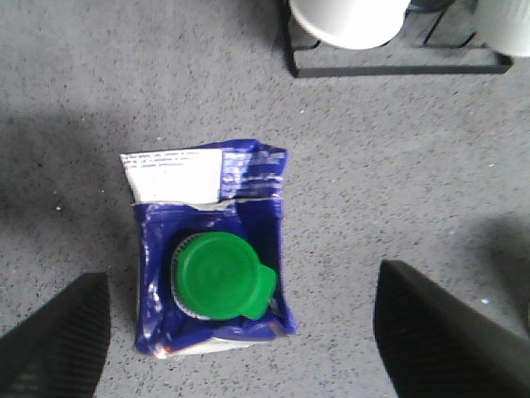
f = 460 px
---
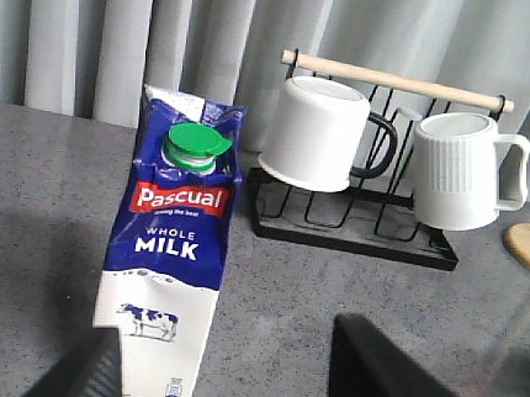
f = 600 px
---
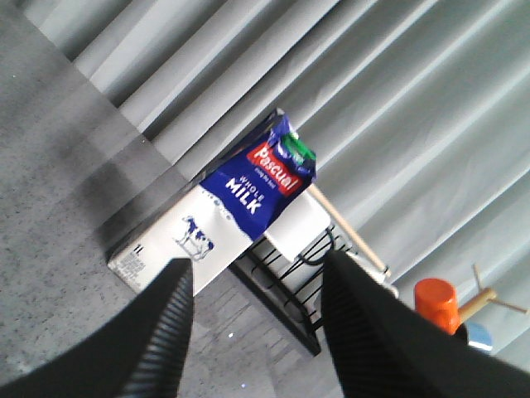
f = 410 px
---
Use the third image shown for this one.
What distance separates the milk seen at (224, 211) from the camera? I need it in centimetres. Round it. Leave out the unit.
35
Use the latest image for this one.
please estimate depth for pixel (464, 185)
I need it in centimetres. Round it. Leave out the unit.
85
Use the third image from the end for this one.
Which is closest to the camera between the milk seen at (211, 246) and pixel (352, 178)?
milk seen at (211, 246)
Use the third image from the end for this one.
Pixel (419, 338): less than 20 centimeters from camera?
yes
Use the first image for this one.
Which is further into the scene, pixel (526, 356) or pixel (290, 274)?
pixel (290, 274)
